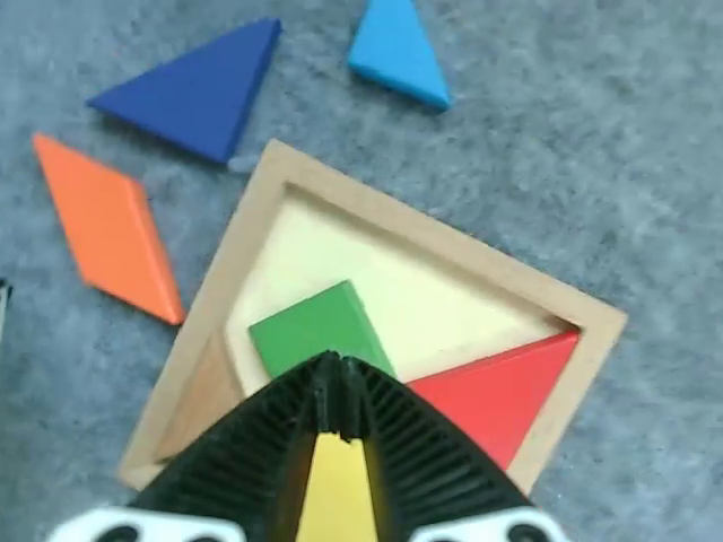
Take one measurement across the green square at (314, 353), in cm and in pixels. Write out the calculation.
Actual size ≈ 3.6 cm
Opposite edges: (268, 375), (373, 326)
Size in pixels = sqrt((373 - 268)^2 + (375 - 326)^2) = 116 px
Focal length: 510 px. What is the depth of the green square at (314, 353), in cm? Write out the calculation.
Distance from the camera = focal length * actual size / size in pixels = 510 * 3.6 / 116 = 15.8 cm
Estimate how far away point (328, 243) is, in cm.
16.1
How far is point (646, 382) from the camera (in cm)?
15.9
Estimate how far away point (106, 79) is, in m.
0.164
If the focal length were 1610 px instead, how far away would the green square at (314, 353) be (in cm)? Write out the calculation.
Distance from the camera = focal length * actual size / size in pixels = 1610 * 3.6 / 116 = 50.0 cm
